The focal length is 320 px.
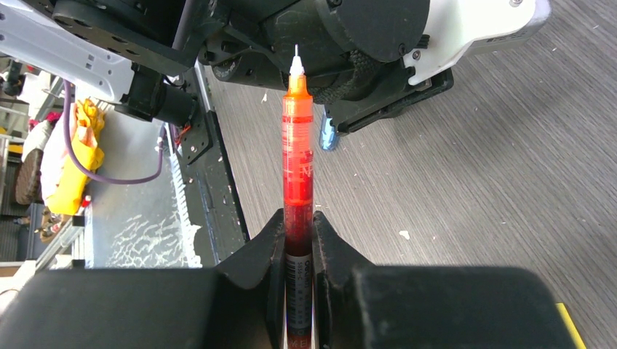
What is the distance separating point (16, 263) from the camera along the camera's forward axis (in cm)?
293.6

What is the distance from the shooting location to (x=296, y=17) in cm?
12.4

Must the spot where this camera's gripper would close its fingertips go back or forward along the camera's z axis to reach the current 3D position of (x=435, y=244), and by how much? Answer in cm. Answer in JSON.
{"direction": "forward", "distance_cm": 13.0}

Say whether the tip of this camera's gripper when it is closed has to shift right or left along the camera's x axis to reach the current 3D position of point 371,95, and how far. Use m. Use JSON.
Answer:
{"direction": "right", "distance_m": 0.050}

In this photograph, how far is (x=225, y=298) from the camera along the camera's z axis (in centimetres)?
4.3

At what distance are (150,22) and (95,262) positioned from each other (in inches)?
28.80

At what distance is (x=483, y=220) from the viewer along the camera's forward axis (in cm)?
26.0

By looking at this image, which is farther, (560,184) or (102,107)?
(102,107)

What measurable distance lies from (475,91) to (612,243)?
0.152m

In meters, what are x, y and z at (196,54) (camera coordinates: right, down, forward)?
(-0.051, -0.059, 0.149)

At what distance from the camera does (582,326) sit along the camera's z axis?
8.36 inches

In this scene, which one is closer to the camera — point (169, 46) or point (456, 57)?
point (169, 46)

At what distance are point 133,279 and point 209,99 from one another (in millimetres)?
549

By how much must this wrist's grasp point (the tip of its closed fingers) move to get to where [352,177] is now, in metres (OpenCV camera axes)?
(0.055, -0.019, 0.194)

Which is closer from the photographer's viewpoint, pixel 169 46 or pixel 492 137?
pixel 169 46

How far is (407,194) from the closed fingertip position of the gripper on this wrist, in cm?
18.4

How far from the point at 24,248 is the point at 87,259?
11.282ft

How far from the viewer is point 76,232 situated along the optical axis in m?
0.772

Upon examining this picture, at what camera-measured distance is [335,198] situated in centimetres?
35.1

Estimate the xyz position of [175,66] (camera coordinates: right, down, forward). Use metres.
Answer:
(-0.062, -0.054, 0.151)

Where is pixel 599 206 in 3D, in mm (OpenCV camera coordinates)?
(207, 19, 219)

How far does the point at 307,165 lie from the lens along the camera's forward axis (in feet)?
0.316

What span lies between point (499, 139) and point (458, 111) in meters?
0.044

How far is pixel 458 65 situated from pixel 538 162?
0.114 metres

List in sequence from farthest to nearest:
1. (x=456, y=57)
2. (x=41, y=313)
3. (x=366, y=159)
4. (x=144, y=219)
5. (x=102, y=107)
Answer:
1. (x=102, y=107)
2. (x=144, y=219)
3. (x=366, y=159)
4. (x=456, y=57)
5. (x=41, y=313)

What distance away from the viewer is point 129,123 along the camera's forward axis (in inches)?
28.55

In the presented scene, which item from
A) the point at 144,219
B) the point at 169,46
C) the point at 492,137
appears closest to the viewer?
the point at 169,46
